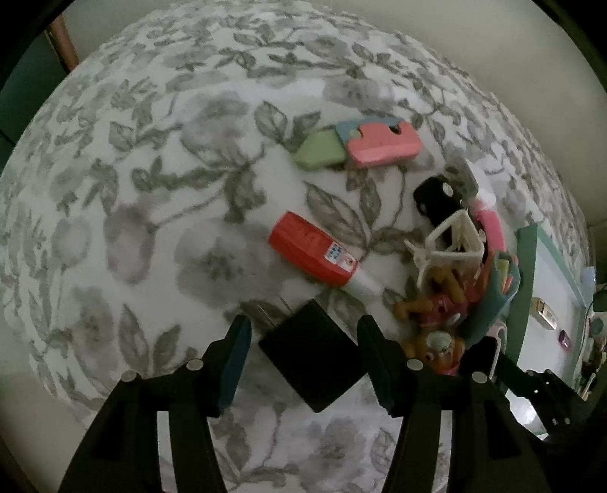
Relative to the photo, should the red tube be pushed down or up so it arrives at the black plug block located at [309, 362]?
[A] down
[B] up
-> A
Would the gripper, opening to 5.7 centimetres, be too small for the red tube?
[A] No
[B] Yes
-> A
